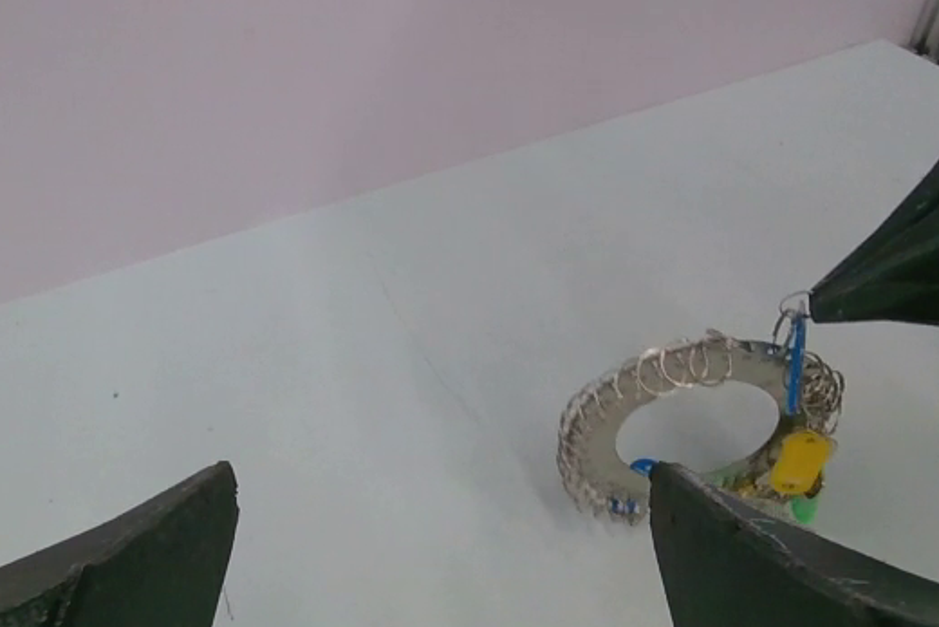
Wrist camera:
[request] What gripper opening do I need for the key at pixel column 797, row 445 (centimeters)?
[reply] 2.4 cm
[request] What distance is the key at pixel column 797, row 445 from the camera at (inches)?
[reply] 13.7 in
